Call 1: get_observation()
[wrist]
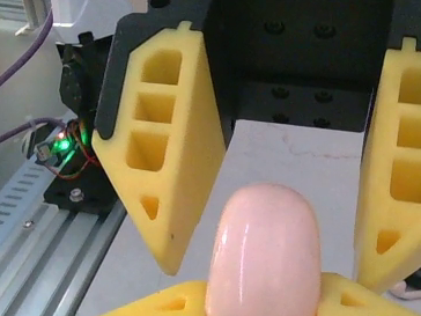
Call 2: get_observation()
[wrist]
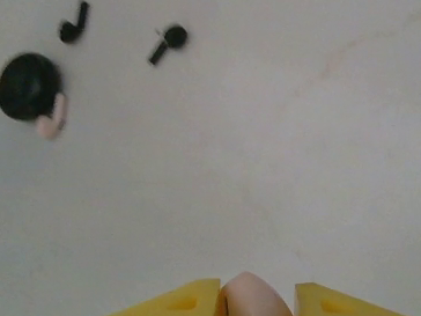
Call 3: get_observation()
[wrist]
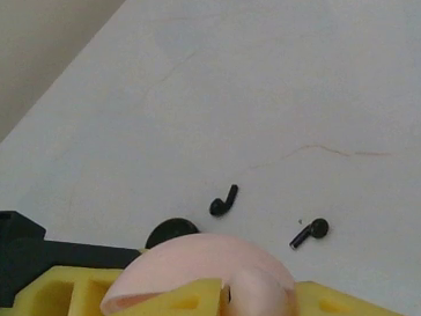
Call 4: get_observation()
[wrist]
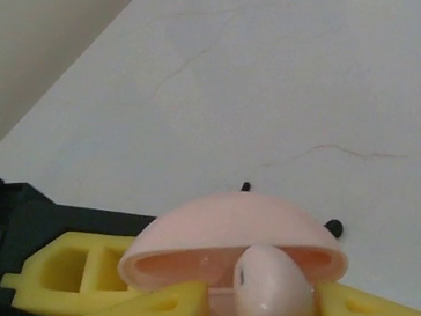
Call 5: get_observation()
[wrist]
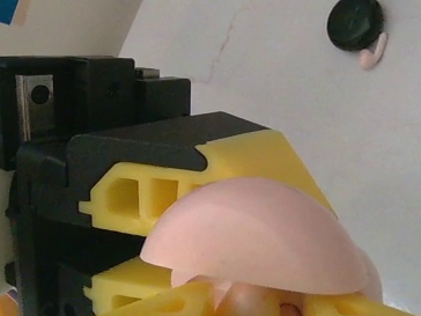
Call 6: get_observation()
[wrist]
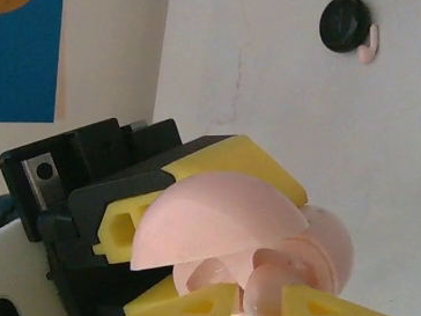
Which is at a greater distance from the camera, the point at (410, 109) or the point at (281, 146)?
point at (281, 146)
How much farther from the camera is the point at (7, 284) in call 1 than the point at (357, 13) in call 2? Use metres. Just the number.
0.164
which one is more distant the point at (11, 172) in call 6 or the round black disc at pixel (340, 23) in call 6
round black disc at pixel (340, 23) in call 6
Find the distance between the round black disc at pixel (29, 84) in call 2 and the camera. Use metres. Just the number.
0.320
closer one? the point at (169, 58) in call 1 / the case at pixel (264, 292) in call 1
case at pixel (264, 292) in call 1
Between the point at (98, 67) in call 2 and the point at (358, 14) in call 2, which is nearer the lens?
point at (358, 14) in call 2
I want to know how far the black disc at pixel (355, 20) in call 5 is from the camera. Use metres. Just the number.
0.356
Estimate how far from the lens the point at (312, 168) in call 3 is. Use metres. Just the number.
0.369
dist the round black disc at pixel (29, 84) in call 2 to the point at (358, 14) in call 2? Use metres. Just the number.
0.221
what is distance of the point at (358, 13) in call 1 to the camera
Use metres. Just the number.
0.131
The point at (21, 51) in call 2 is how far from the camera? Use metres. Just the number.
0.357
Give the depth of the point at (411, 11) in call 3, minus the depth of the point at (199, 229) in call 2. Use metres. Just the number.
0.145
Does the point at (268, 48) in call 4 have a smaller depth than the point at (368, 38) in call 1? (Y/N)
N
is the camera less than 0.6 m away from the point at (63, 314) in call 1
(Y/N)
Y
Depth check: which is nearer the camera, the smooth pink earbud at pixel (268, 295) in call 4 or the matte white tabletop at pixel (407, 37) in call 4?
smooth pink earbud
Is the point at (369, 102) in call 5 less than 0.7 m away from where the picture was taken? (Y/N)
Y
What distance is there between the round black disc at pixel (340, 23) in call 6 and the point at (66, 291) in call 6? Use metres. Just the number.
0.308
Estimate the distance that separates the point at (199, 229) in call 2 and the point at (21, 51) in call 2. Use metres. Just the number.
0.206
